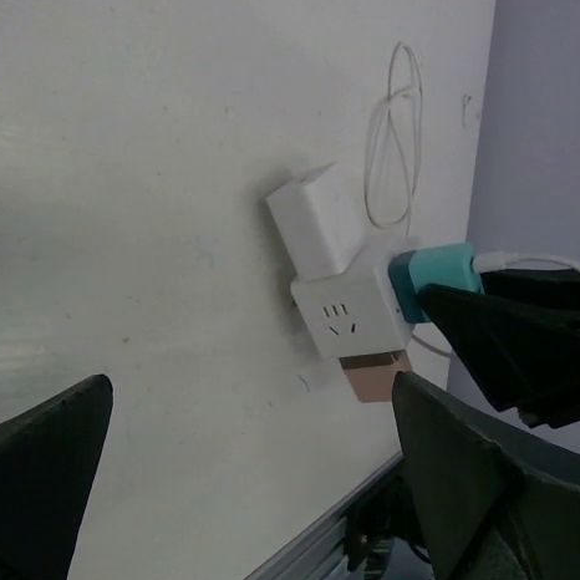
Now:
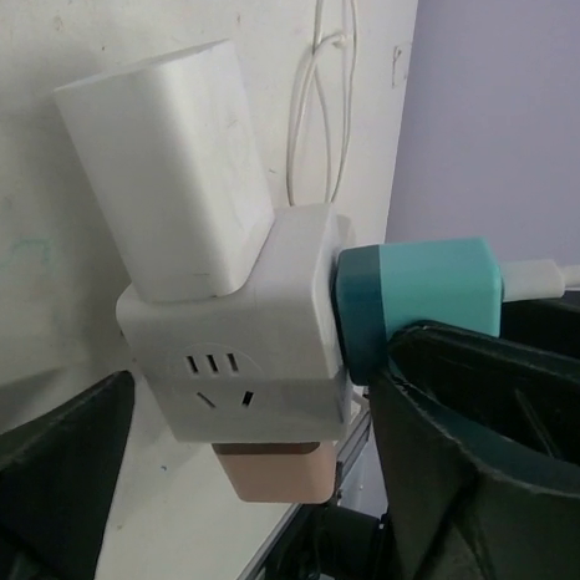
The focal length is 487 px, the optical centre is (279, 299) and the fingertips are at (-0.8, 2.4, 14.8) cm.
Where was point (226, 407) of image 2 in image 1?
[344, 334]
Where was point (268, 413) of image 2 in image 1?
[364, 336]
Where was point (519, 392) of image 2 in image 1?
[479, 316]
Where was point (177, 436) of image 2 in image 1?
[321, 354]
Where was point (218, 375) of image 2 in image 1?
[338, 316]
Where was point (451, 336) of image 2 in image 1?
[442, 290]
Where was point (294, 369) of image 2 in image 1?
[371, 310]
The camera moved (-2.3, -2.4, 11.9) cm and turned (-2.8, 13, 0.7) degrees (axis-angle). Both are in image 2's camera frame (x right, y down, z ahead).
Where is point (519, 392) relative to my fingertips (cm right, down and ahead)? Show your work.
Same point in image 1: (479, 316)
Lens distortion: small
Without the rotation = (479, 316) rotated by (2.8, -13, -0.7) degrees = (359, 290)
Parallax in x = 359 - 519 = -160 px
Pixels from centre = 359 - 279 = 80 px
Depth = (focal length * move right - pixels from centre * move ahead) / parallax = (487 * (-2.3) - 80 * 11.9) / (-160) = (-1120.1 - 952) / (-160) = -2072.1 / (-160) = 13.0 cm
Right of the camera = (x - centre x) * depth / focal length = (519 - 279) * 13.0 / 487 = 6.4 cm
Down from the camera = (y - centre y) * depth / focal length = (392 - 299) * 13.0 / 487 = 2.5 cm
Offset = (right, down, depth) - fingertips = (6.4, 2.5, 13.0) - (-0.8, 2.4, 14.8) = (7.2, 0.1, -1.8) cm
Would closing now pinch that exact spot? no
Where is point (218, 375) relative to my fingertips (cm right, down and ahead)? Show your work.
Same point in image 1: (338, 316)
Lens distortion: small
Without the rotation = (338, 316) rotated by (2.8, -13, -0.7) degrees = (227, 292)
Parallax in y = 292 - 375 = -83 px
Pixels from centre = 292 - 299 = -7 px
Depth = (focal length * move down - pixels from centre * move ahead) / parallax = (487 * (-2.4) - (-7) * 11.9) / (-83) = (-1168.8 - (-83.3)) / (-83) = -1085.5 / (-83) = 13.1 cm
Right of the camera = (x - centre x) * depth / focal length = (218 - 279) * 13.1 / 487 = -1.6 cm
Down from the camera = (y - centre y) * depth / focal length = (375 - 299) * 13.1 / 487 = 2.0 cm
Offset = (right, down, depth) - fingertips = (-1.6, 2.0, 13.1) - (-0.8, 2.4, 14.8) = (-0.8, -0.4, -1.7) cm
Would closing now pinch that exact spot? maybe
